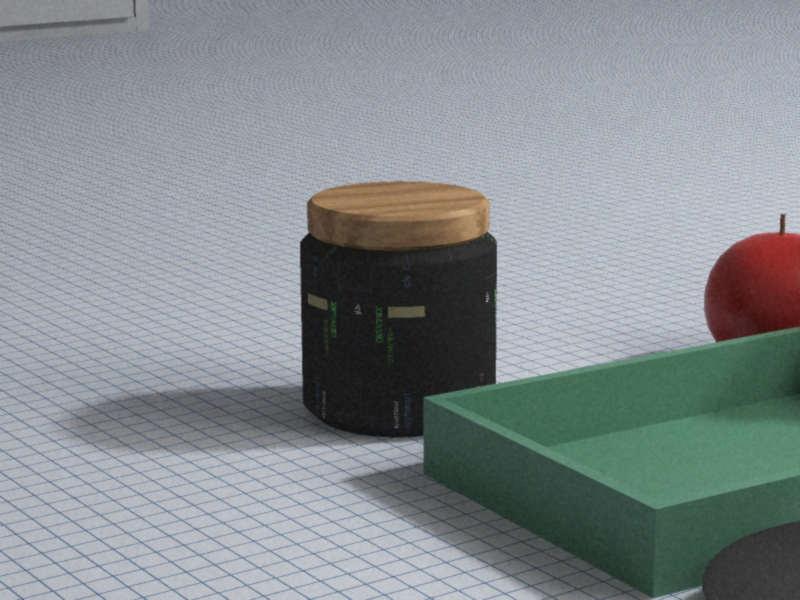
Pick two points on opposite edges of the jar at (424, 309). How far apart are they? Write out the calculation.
Actual size ≈ 8.5 cm
Endpoints: (301, 309), (496, 309)
Apparent size = 496 − 301 = 195 px
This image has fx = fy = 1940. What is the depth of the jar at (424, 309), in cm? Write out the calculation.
Distance from the camera = focal length × actual size ÷ apparent size = 1940 × 8.5 ÷ 195 = 84.6 cm
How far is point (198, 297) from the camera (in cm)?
107.5
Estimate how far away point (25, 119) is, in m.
1.673
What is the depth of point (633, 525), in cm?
67.3
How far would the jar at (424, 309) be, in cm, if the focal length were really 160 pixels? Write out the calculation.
Distance from the camera = focal length × actual size ÷ apparent size = 160 × 8.5 ÷ 195 = 7.0 cm
